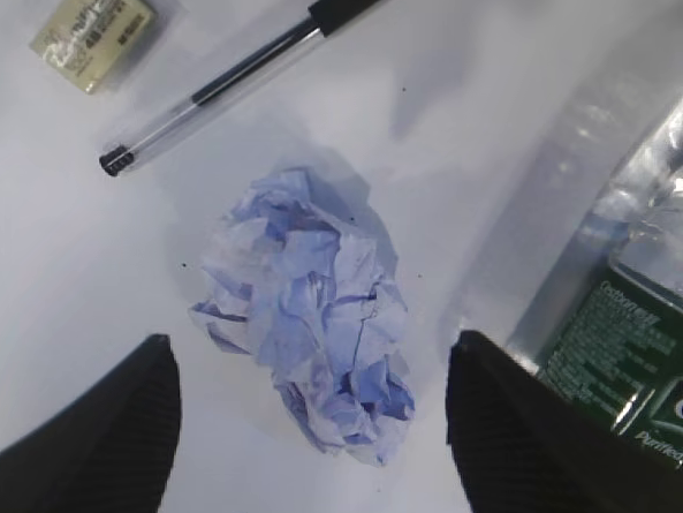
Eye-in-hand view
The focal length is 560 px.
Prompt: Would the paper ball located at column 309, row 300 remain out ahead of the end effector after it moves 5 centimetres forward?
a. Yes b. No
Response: b

